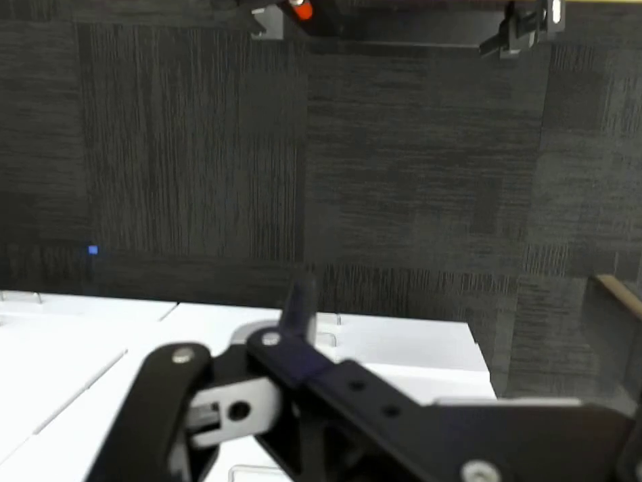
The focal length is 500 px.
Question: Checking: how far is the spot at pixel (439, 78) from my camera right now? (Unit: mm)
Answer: 1317 mm

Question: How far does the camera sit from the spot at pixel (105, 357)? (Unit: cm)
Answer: 110.8 cm

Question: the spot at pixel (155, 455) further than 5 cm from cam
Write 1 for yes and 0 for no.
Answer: 1

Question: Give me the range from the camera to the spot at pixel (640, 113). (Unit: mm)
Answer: 1274 mm

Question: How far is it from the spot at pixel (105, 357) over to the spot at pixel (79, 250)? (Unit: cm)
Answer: 57.1 cm

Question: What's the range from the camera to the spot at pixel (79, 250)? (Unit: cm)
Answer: 156.2 cm

